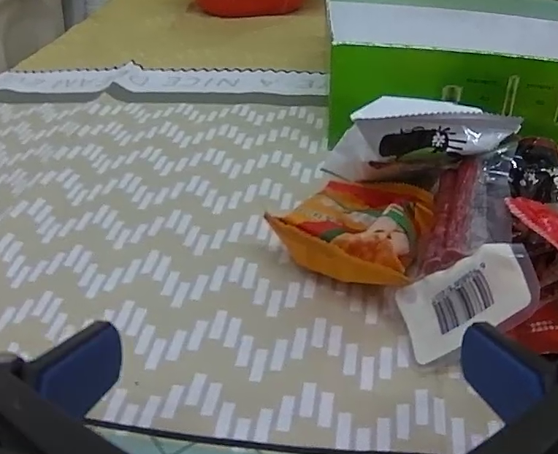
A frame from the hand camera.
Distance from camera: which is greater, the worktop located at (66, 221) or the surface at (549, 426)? the worktop located at (66, 221)
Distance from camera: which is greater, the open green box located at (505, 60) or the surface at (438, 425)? the open green box located at (505, 60)
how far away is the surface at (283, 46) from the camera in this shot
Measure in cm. 49.6cm
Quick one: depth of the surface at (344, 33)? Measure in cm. 48.4cm
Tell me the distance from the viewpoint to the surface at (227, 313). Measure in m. 0.221m
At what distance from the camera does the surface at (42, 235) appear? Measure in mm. 264mm
